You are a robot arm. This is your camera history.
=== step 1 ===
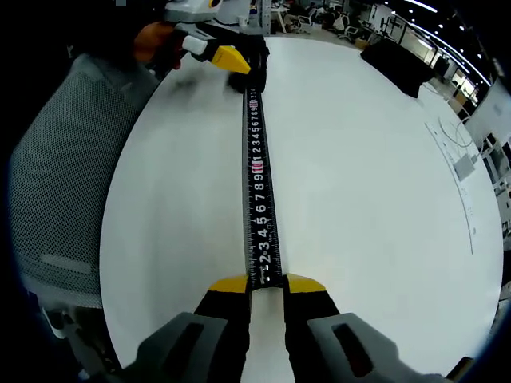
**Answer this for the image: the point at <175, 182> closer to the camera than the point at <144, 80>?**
Yes

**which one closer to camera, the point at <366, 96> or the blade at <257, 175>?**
blade at <257, 175>

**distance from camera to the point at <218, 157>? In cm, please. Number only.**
17.1

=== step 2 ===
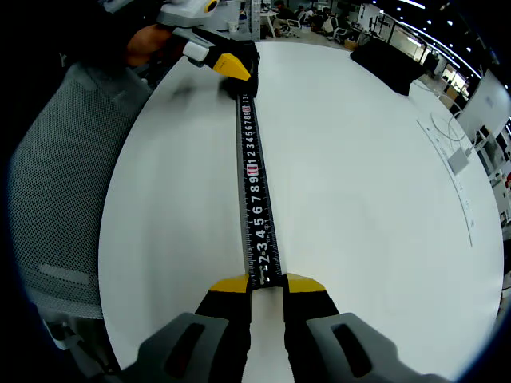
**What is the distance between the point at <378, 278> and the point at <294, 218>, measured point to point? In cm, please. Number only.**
10.3

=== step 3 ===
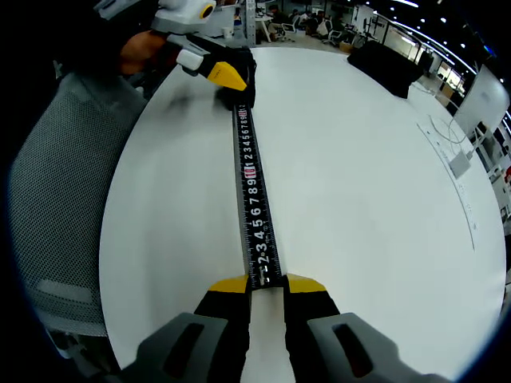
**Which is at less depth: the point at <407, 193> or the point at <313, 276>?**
point at <313, 276>

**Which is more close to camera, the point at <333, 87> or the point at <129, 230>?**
point at <129, 230>

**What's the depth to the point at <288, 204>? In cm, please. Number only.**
15.3

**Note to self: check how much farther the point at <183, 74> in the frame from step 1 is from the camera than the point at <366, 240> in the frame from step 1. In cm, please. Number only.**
13.7

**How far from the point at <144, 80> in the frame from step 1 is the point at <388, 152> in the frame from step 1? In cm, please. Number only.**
46.7

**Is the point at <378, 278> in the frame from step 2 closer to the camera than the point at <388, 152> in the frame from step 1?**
Yes

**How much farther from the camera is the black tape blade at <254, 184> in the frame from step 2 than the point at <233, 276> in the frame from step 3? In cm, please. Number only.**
2.0

